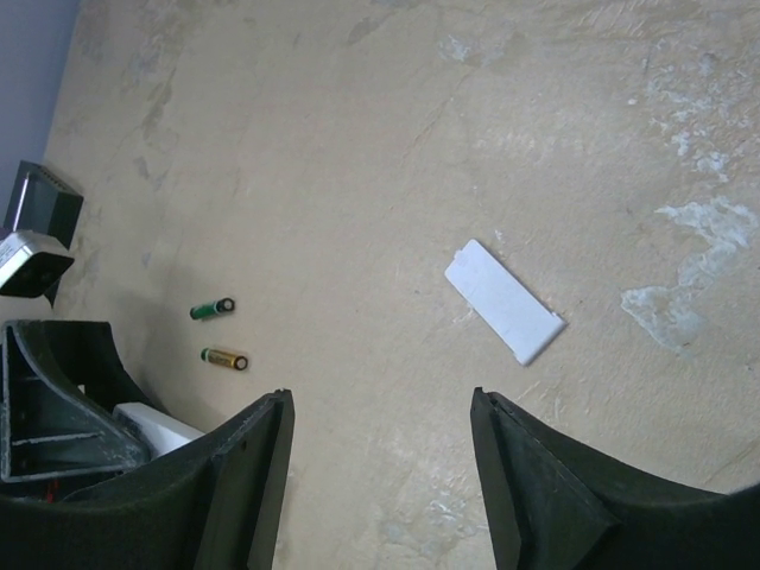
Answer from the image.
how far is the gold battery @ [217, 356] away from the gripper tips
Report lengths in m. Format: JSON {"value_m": 0.241}
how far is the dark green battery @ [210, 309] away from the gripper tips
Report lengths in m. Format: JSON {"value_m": 0.257}
